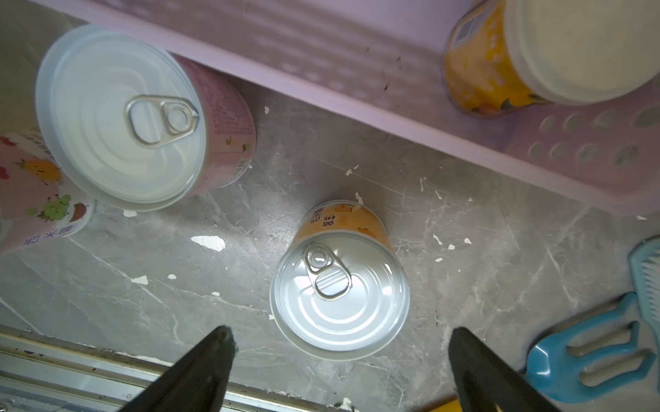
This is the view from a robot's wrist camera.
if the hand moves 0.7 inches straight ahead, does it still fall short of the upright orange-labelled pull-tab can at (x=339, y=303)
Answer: yep
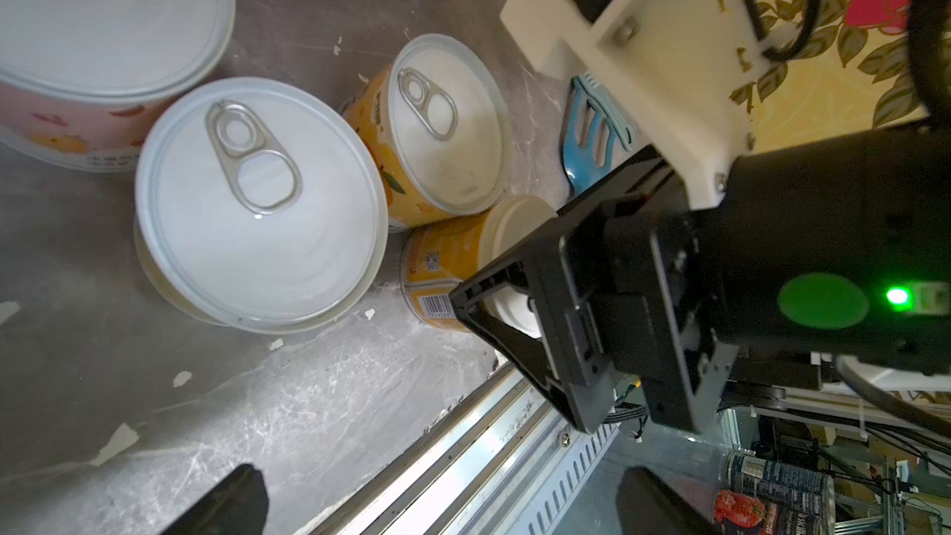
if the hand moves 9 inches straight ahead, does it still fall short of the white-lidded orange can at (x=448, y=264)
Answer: nope
